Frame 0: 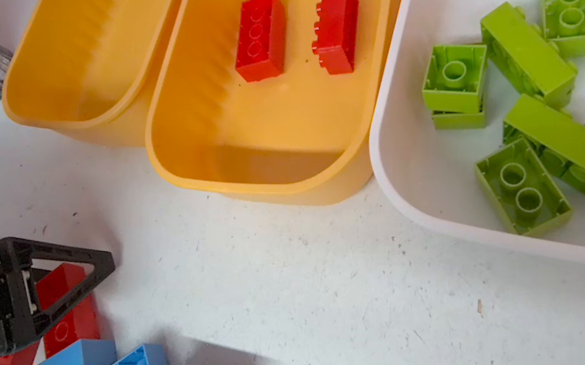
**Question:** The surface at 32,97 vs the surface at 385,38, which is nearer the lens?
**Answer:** The surface at 385,38

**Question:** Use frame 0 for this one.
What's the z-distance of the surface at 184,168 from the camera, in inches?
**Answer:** 12.4in

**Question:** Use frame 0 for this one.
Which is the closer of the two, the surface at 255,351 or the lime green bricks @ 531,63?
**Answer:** The lime green bricks @ 531,63

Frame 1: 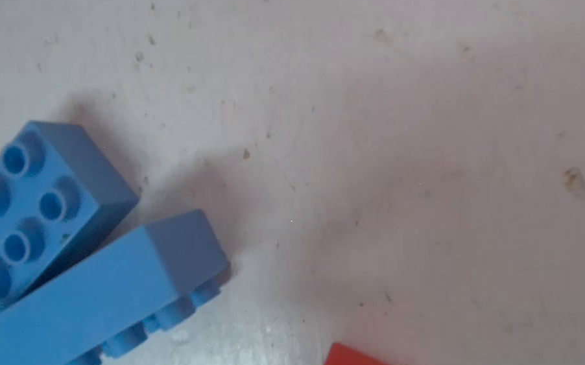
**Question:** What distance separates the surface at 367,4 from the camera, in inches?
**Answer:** 4.8in

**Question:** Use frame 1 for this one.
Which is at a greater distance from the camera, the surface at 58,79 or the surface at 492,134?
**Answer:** The surface at 58,79

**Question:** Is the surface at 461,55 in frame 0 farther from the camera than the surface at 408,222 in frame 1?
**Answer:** Yes

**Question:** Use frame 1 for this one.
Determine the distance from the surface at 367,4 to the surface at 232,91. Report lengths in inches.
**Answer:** 1.8in

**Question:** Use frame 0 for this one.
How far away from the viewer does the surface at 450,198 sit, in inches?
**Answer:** 10.5in

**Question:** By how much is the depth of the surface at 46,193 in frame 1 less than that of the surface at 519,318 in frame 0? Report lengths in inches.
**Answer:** 4.3in

